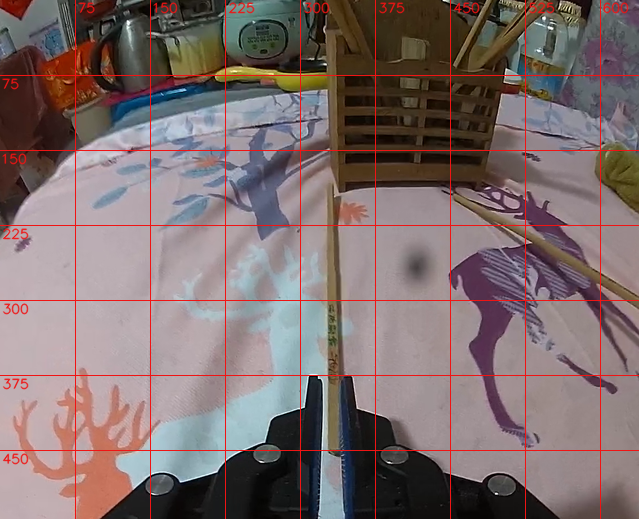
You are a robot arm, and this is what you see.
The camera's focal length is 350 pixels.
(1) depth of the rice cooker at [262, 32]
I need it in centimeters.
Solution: 68.7 centimetres
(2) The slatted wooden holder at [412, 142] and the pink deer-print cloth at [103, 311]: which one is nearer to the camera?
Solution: the pink deer-print cloth
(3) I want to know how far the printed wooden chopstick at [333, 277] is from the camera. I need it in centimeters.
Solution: 21.0 centimetres
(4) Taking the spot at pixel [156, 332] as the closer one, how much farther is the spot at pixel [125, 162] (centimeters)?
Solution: 19.7 centimetres
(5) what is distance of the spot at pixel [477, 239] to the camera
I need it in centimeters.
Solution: 24.2 centimetres
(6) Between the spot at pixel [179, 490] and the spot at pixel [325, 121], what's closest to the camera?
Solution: the spot at pixel [179, 490]
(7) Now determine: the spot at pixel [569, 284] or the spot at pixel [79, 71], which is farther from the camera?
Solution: the spot at pixel [79, 71]
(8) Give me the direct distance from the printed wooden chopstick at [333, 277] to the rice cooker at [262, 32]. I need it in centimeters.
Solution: 74.5 centimetres
